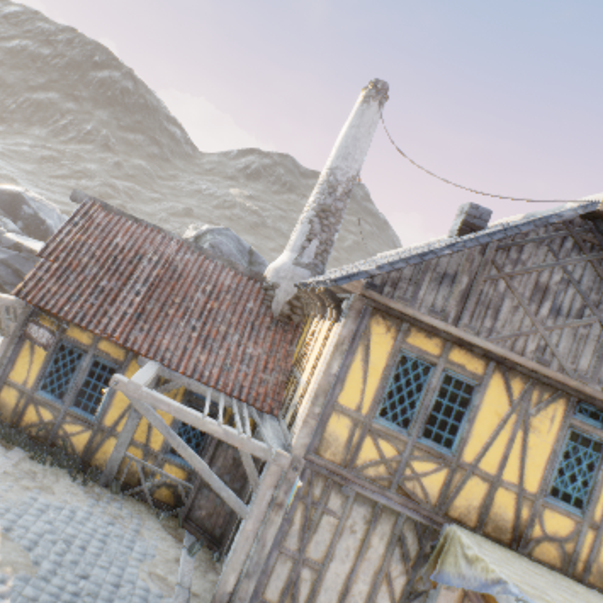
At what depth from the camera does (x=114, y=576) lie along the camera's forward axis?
30.9ft

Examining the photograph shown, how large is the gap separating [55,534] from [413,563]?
606 cm

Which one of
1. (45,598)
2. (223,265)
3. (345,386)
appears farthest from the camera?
(223,265)

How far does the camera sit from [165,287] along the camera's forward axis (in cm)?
1364

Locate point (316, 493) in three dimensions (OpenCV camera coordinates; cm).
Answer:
(16, 316, 1004)

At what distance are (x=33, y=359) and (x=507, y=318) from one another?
32.6ft

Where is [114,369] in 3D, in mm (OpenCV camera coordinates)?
(-4362, 1554, 12475)

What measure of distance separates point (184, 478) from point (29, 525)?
153 inches

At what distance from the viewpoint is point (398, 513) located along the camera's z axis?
10.2m

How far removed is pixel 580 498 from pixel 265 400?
5.83m

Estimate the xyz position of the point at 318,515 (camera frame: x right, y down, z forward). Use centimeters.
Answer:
(18, 349, 1002)

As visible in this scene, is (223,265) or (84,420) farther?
(223,265)

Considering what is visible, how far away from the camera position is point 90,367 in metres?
12.4

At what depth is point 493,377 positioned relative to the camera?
10381mm

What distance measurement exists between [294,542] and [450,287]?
504cm

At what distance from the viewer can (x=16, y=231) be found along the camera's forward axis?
3071 centimetres

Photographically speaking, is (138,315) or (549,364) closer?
(549,364)

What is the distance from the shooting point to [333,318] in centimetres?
1040

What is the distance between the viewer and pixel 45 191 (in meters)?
62.7

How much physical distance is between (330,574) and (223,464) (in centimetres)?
329

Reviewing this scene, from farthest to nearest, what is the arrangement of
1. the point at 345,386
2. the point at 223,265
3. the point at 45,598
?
the point at 223,265 → the point at 345,386 → the point at 45,598

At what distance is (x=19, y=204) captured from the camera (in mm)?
33257

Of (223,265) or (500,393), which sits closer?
(500,393)
